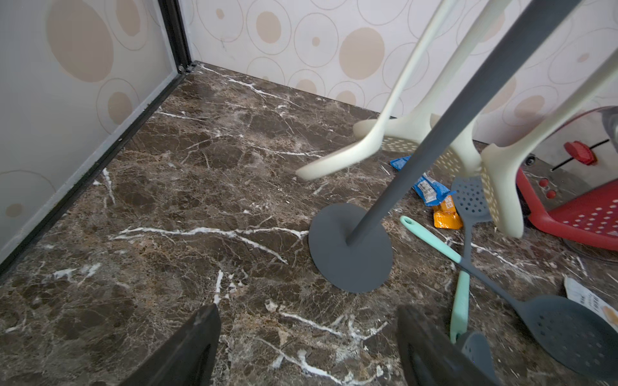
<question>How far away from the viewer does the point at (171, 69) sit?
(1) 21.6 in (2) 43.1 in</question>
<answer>(1) 21.6 in</answer>
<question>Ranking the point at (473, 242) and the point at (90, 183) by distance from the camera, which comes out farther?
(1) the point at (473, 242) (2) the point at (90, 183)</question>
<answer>(1) the point at (473, 242)</answer>
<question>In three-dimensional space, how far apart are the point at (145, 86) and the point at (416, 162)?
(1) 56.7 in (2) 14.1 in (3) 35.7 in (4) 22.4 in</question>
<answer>(4) 22.4 in</answer>
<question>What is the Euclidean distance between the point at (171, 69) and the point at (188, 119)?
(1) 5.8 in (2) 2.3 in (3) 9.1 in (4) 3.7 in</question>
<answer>(3) 9.1 in</answer>
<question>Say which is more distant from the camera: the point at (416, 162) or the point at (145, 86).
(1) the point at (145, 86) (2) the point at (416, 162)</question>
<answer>(1) the point at (145, 86)</answer>
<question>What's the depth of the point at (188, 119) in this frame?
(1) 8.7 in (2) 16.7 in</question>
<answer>(2) 16.7 in</answer>
